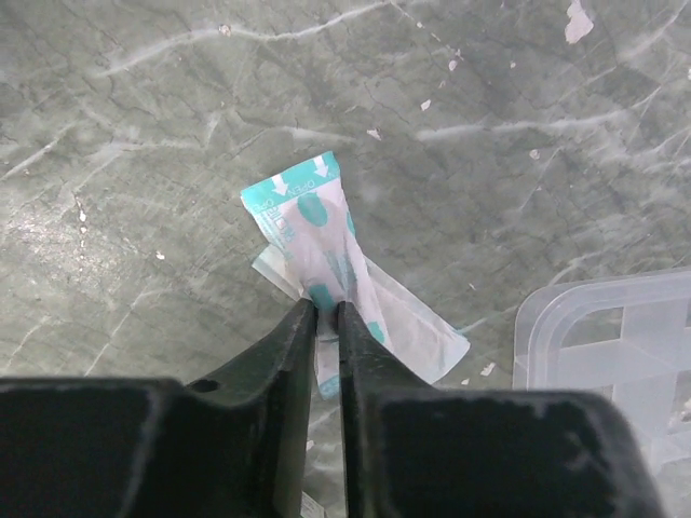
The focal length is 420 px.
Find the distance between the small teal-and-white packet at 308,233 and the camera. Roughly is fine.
around 15 cm
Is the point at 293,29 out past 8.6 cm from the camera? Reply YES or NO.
YES
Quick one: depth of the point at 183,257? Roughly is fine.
around 14 cm
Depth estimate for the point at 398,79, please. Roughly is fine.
around 14 cm
